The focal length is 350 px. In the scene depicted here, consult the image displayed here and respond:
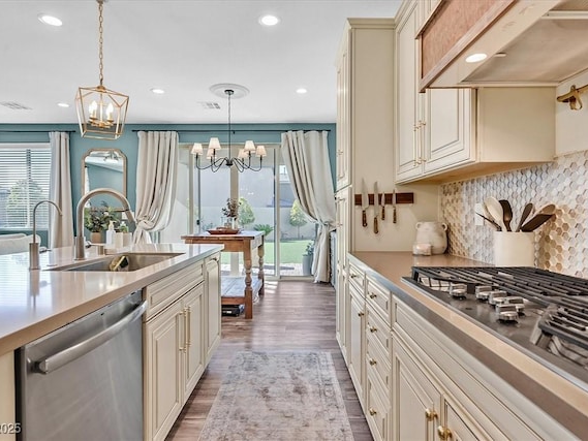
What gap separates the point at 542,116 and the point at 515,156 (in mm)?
197

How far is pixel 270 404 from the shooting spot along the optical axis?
221 centimetres

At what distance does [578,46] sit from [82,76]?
4508 mm

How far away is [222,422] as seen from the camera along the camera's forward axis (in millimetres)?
2013

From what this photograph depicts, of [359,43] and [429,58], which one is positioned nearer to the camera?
[429,58]

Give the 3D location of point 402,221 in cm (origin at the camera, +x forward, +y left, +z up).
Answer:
(248, -76, -1)

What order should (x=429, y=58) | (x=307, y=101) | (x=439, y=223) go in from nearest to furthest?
(x=429, y=58) → (x=439, y=223) → (x=307, y=101)

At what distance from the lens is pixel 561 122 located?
1.44m

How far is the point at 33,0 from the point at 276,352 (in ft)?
10.7

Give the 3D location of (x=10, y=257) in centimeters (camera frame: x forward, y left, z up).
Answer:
(207, 166, -22)

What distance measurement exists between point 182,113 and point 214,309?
3.70 m

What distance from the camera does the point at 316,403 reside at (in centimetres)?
222

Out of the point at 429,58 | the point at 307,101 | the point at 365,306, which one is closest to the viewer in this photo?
the point at 429,58

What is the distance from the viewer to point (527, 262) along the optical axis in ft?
5.07

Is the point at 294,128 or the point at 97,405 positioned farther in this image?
the point at 294,128

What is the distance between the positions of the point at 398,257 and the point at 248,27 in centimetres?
225

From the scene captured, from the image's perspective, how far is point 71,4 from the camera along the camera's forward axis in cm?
260

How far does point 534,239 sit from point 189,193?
552cm

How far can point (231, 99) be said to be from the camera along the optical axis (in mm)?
4745

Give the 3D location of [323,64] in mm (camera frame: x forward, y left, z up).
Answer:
(3676, -311, 1620)

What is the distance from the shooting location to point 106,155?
6.22 m

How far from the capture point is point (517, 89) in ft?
4.85
